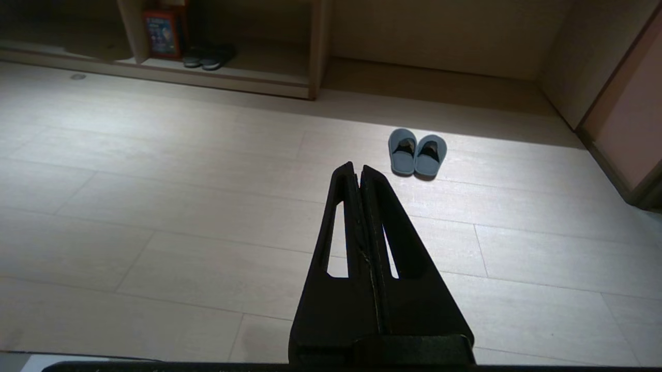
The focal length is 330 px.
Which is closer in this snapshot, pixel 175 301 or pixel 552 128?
pixel 175 301

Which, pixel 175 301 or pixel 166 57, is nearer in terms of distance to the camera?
pixel 175 301

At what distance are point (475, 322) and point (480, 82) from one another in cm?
141.5

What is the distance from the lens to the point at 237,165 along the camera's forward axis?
1157 millimetres

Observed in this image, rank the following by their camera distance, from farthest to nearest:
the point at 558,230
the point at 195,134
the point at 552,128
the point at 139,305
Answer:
the point at 552,128 > the point at 195,134 > the point at 558,230 > the point at 139,305

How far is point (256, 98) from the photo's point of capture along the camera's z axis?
4.936 feet

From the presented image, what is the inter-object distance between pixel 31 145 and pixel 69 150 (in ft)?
0.437

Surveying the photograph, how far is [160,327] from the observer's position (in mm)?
724

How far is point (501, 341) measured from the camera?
76.1 centimetres

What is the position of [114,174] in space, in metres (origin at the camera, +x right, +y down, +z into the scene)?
(-0.704, -0.037, 1.068)

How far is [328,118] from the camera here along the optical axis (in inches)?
56.06

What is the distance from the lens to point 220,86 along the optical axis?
1.533 m

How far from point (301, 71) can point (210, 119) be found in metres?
0.489

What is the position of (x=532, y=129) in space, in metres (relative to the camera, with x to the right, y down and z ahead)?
(0.890, -0.252, 1.482)

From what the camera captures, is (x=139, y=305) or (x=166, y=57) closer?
(x=139, y=305)

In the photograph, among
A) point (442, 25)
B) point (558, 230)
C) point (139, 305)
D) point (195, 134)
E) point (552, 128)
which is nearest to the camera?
point (139, 305)

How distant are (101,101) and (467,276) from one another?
1540mm

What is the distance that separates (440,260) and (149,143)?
1061 mm

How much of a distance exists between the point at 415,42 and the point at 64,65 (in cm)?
172.8

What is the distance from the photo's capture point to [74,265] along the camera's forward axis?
81.6 centimetres

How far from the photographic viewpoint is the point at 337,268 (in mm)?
852

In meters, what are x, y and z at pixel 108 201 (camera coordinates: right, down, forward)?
(-0.665, 0.045, 0.983)

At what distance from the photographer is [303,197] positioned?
1064 millimetres
